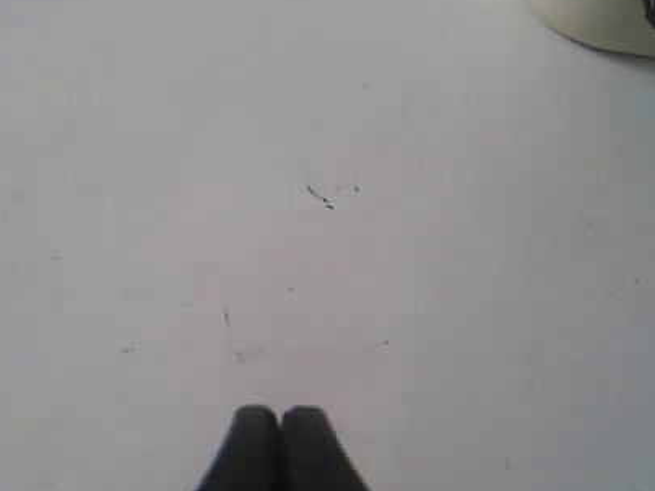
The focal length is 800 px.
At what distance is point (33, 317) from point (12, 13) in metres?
0.19

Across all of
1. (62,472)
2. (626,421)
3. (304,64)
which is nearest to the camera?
(62,472)

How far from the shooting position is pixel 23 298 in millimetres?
285

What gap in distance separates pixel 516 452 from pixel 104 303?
155 millimetres

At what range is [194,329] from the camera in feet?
0.95

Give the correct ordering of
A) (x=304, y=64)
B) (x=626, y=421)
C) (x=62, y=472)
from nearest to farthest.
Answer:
(x=62, y=472) → (x=626, y=421) → (x=304, y=64)

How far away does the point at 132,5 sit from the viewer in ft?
1.35

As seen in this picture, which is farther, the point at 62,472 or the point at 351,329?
the point at 351,329

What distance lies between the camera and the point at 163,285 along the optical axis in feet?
0.99

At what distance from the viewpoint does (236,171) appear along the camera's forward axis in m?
0.35

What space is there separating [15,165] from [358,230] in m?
0.15

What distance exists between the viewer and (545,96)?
423 mm

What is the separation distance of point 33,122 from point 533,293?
0.744 feet

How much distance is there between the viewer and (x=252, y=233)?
1.080ft

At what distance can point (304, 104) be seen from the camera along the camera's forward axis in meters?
0.39

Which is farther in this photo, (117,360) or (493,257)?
(493,257)

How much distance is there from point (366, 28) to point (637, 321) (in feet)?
0.67

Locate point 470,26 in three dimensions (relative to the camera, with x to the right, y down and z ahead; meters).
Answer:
(0.078, -0.120, 0.449)

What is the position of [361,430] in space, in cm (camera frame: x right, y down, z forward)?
(1.2, 6.3, 27.6)

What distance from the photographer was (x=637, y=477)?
0.28 meters

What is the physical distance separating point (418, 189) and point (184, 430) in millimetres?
160

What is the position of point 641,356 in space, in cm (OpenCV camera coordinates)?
(12.1, 4.3, 32.3)

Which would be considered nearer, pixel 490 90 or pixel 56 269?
pixel 56 269
